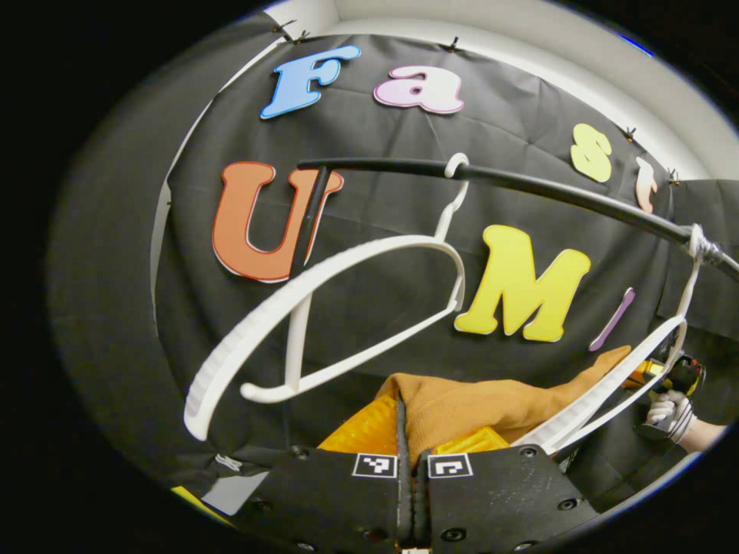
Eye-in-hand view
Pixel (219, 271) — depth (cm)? 51.5 cm
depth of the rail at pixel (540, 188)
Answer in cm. 14.2 cm
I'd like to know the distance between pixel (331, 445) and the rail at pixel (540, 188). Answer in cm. 22.1 cm
